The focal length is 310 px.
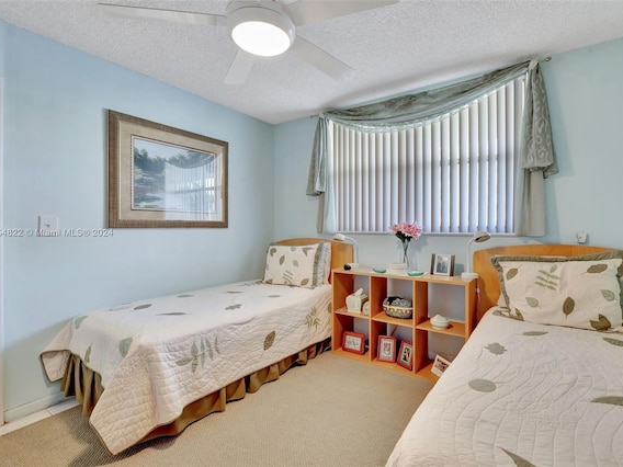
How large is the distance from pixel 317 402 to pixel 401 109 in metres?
2.39

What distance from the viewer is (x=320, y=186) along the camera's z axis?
10.5 ft

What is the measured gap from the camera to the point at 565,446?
744mm

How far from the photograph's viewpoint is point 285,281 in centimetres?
303

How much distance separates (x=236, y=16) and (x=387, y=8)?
884mm

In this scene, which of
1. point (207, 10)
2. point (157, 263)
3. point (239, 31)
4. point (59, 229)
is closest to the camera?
point (239, 31)

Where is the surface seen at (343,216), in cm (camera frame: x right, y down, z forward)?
(34, -17, 318)

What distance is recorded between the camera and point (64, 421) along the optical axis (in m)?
1.92

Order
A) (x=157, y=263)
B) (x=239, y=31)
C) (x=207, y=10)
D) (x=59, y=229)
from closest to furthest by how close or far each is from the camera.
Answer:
1. (x=239, y=31)
2. (x=207, y=10)
3. (x=59, y=229)
4. (x=157, y=263)

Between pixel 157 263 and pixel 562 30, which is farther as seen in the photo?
pixel 157 263

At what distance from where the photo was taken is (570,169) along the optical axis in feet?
6.81

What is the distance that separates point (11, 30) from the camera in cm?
195

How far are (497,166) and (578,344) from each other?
1401mm

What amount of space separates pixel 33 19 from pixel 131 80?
63 centimetres

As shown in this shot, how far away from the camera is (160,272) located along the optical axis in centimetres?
267

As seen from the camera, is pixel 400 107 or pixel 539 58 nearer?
pixel 539 58

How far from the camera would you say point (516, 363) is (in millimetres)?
1237

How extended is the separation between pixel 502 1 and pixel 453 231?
1.53m

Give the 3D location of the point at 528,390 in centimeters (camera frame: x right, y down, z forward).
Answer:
(73, 53, 103)

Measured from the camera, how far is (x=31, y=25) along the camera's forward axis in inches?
77.1

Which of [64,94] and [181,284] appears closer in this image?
[64,94]

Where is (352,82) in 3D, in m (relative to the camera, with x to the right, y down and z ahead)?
(0.34, -1.25, 2.58)

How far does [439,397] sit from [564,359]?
68 centimetres
